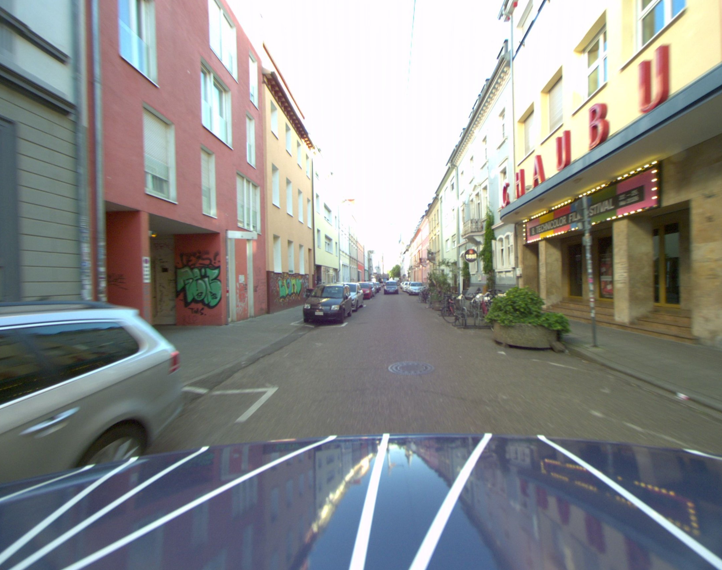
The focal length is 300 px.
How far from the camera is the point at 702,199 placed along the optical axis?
5.22 m

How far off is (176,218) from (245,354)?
414 centimetres

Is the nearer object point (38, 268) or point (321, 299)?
point (38, 268)

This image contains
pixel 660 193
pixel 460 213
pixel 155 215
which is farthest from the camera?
pixel 460 213

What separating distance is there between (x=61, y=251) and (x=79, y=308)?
102cm

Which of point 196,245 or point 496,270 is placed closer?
point 196,245

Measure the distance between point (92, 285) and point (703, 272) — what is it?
1163 cm

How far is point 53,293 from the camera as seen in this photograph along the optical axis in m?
5.57

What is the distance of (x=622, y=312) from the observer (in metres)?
7.32

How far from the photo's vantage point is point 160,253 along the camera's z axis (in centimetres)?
1088

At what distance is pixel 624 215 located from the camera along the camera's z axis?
7121mm

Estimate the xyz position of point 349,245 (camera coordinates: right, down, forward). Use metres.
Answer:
(-1.31, -5.54, 42.50)

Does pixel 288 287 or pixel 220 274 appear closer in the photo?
pixel 220 274

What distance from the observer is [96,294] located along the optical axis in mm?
6210

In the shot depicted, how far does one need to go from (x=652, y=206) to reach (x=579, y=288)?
7.91 meters

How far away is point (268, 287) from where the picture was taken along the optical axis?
14098 mm

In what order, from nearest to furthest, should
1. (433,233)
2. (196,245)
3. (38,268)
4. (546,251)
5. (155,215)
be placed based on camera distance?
1. (38,268)
2. (155,215)
3. (196,245)
4. (546,251)
5. (433,233)

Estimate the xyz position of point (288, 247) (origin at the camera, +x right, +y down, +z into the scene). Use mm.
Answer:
(-3982, -2160, 17579)

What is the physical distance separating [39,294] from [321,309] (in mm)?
7163

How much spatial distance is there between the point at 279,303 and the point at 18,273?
402 inches

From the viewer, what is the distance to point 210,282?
413 inches

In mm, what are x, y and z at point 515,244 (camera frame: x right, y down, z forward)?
(7519, -1972, 13887)

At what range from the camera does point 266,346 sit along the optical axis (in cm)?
849
